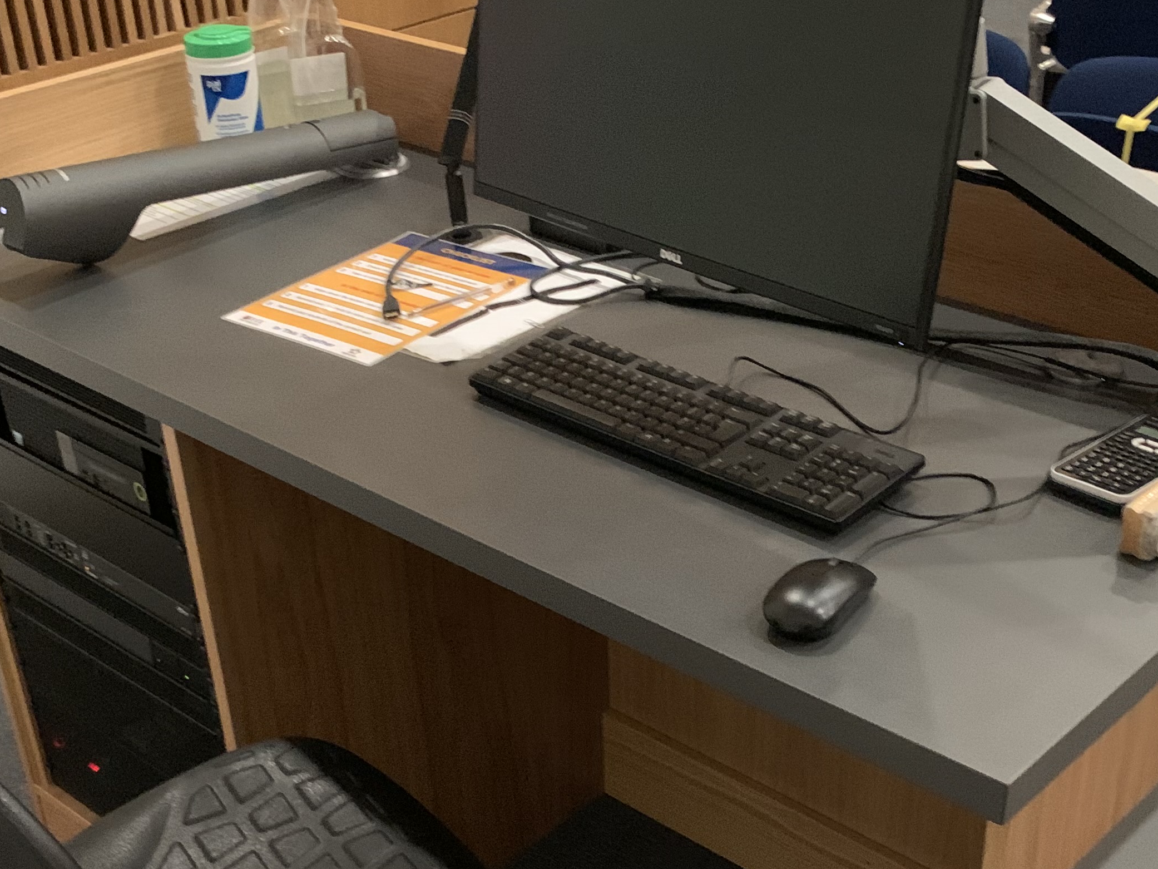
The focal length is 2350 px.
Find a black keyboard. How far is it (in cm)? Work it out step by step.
Position in the image: (701, 427)
Opposite edges: (490, 364), (889, 490)
Span in pixels = √((889 - 490)² + (490 - 364)²) = 418 px
Physical span ≈ 38.4 cm
Distance from the camera = focal length × physical span / span in pixels = 2350 × 38.4 / 418 = 215.9 cm
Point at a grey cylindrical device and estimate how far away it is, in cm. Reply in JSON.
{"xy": [167, 176], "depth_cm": 252.3}
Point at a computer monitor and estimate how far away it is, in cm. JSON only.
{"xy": [730, 73], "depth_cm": 220.8}
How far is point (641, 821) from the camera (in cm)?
311.6
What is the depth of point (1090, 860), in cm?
194.8
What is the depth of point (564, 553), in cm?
203.1
